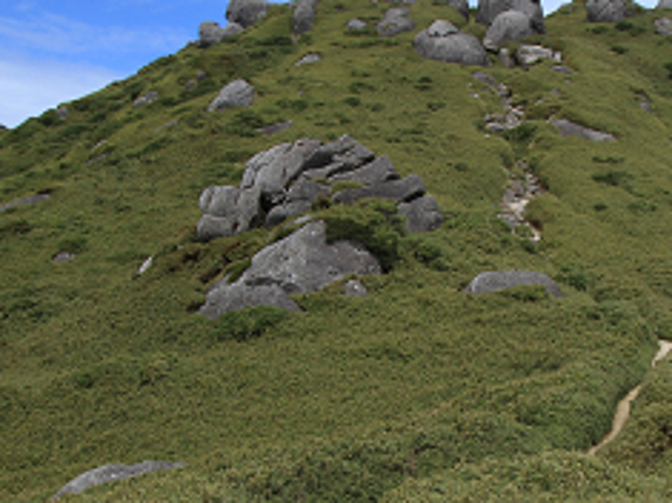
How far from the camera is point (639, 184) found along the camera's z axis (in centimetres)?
4717

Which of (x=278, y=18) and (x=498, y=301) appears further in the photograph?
(x=278, y=18)

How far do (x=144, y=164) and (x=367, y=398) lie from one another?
32989 millimetres

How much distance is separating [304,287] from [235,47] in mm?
46041

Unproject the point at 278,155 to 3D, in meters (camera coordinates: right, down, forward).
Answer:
(-2.62, -4.93, 43.06)

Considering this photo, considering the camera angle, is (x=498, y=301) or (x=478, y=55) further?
(x=478, y=55)

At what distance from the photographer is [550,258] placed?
37445mm

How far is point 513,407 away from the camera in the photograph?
71.7ft

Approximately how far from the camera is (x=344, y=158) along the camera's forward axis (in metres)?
43.5

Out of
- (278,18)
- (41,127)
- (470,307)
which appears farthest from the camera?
(278,18)

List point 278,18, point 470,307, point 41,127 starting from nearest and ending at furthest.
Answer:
point 470,307, point 41,127, point 278,18

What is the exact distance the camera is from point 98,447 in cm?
2515

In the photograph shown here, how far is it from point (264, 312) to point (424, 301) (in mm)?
6359

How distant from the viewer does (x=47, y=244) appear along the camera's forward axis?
44257 mm

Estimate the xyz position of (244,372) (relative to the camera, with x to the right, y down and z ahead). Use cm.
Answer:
(-299, 432, 2834)

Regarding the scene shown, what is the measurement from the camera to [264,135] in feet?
174

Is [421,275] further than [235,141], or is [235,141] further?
[235,141]

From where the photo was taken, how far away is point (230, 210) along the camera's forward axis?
41.8m

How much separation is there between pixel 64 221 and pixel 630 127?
3898 centimetres

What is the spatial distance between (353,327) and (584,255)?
13.8 meters

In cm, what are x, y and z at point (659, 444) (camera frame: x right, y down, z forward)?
(820, 488, 1848)

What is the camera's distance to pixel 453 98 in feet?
199

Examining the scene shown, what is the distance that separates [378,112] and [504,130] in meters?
9.27
